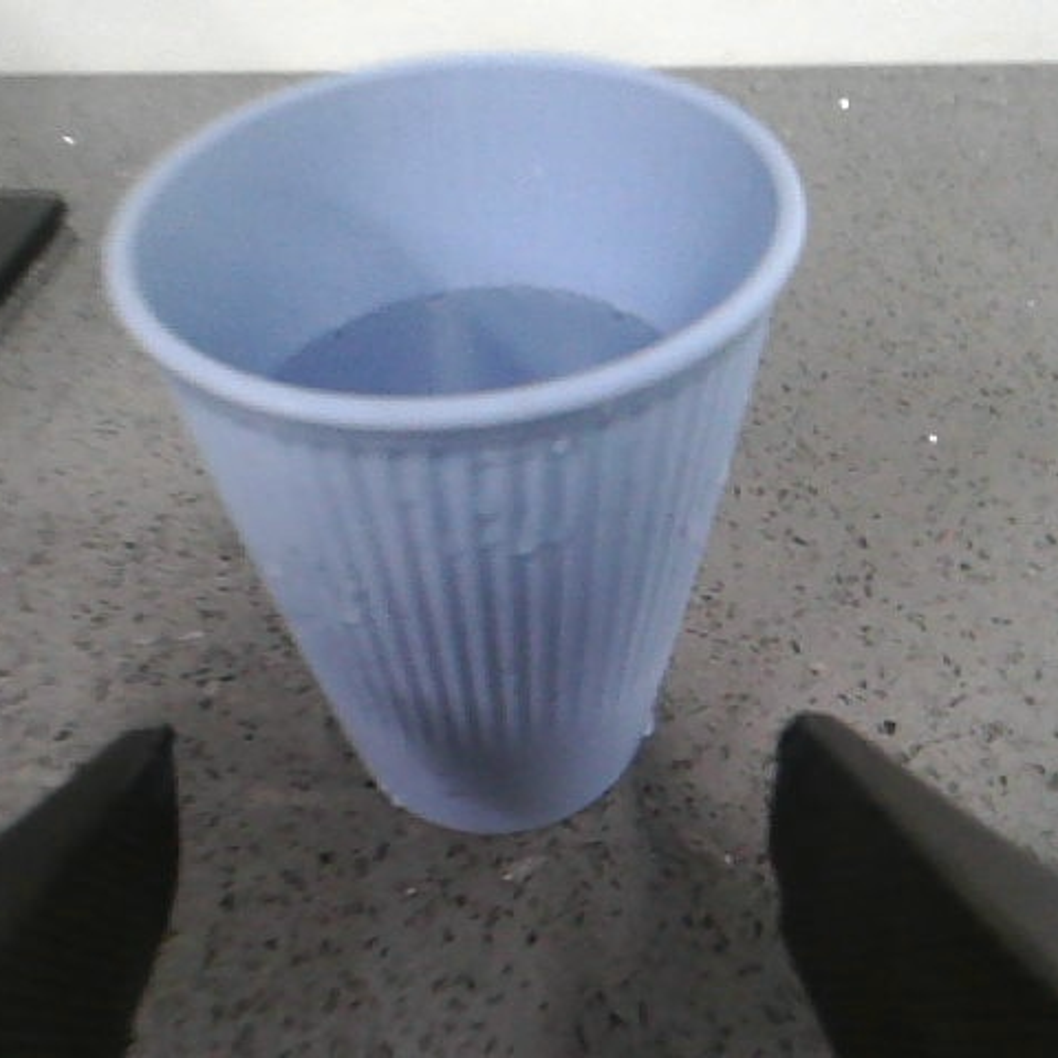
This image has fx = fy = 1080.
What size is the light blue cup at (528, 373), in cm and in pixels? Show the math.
Physical size ~ 9.3 cm
Endpoints: (366, 73), (673, 641)
Apparent size = sqrt((673 - 366)**2 + (641 - 73)**2) = 646 px
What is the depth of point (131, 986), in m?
0.099
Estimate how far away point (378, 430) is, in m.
0.103
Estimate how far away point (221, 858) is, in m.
0.186
